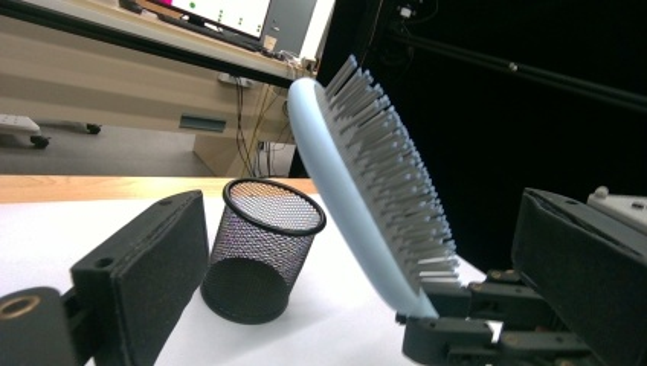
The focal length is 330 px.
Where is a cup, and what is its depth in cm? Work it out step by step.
Position in the image: (246, 302)
Edge pixels: (247, 321), (280, 183)
Size in pixels = √((280 − 247)² + (321 − 183)²) = 142 px
True size ≈ 12.4 cm
Depth = focal length × true size / size in pixels = 330 × 12.4 / 142 = 28.8 cm
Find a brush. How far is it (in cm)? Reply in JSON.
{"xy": [362, 160], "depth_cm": 14.0}
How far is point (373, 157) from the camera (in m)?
0.141
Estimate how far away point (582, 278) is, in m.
0.070
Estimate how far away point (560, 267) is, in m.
0.076
